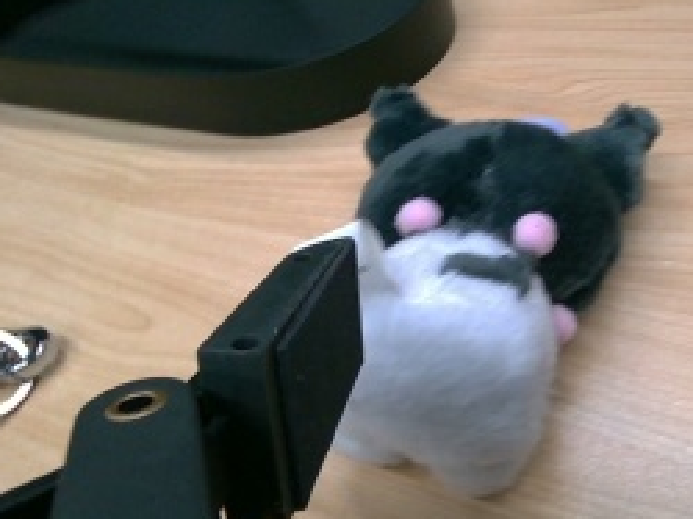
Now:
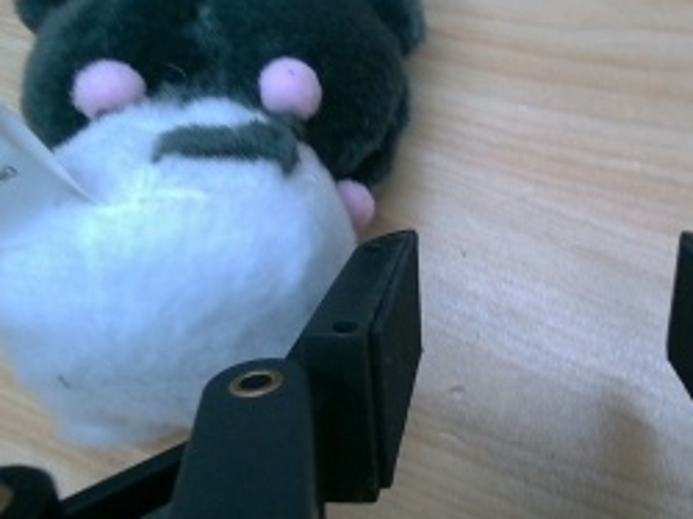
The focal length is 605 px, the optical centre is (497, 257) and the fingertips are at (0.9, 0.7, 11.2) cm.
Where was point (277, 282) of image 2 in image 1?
[501, 372]
